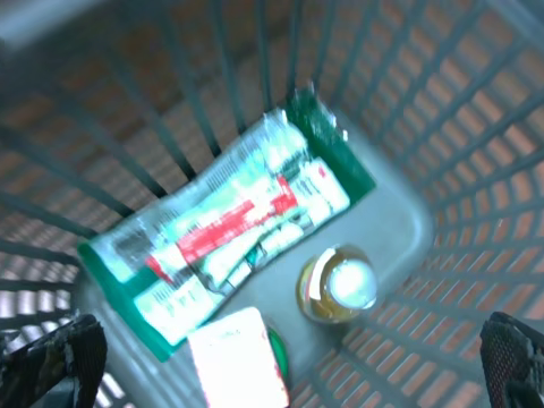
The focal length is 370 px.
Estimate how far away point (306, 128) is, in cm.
39.4
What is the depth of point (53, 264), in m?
0.32
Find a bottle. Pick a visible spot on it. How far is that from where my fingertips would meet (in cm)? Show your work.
Where the fingertips would meet: at (292, 334), depth ≈ 9.5 cm
Bottle: at (336, 282), depth ≈ 23.1 cm
Ahead = object depth - fingertip depth = 23.1 - 9.5 = 13.6 cm
Right of the fingertips ≈ 2.6 cm
Down from the fingertips ≈ 1.6 cm
Straight-line distance = √(ahead² + right² + down²) = √(13.6² + 2.6² + 1.6²) = 13.9 cm
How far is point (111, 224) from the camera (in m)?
0.34
